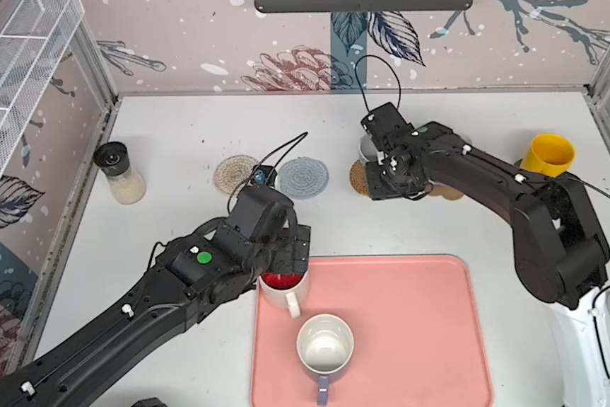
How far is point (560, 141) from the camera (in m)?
1.001
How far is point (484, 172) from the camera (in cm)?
64.6
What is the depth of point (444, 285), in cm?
91.6
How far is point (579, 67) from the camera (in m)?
1.220
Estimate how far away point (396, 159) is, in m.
0.758
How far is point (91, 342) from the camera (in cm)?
46.0
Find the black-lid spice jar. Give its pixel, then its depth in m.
(112, 158), 0.974 m
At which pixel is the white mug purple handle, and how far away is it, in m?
(324, 345), 0.846 m
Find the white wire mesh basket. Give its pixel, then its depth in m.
(46, 18), 0.938 m
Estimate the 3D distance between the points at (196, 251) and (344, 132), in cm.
64.8
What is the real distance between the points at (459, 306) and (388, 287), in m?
0.126
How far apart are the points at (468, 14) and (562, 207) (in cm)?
62.9
